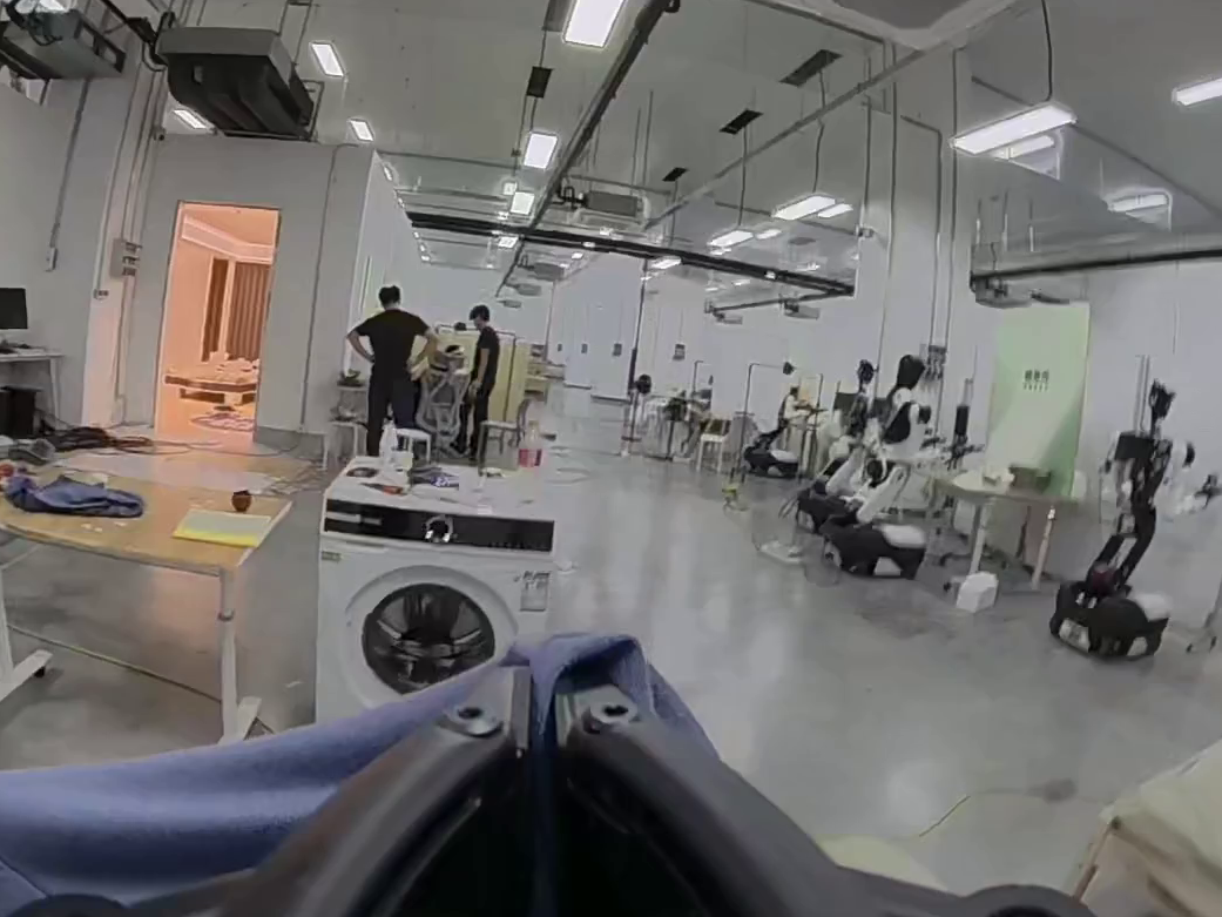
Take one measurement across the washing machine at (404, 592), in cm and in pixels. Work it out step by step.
Physical span ≈ 59.3 cm
Edges: (319, 591), (550, 596)
Span in pixels = sqrt((550 - 319)^2 + (596 - 591)^2) = 231 px
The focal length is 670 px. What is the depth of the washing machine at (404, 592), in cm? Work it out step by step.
Distance from the camera = focal length * physical span / span in pixels = 670 * 59.3 / 231 = 172.0 cm
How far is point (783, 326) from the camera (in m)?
8.145
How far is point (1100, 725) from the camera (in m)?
1.975
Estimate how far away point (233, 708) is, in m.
1.588
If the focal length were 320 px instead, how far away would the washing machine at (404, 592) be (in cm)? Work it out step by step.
Distance from the camera = focal length * physical span / span in pixels = 320 * 59.3 / 231 = 82.1 cm
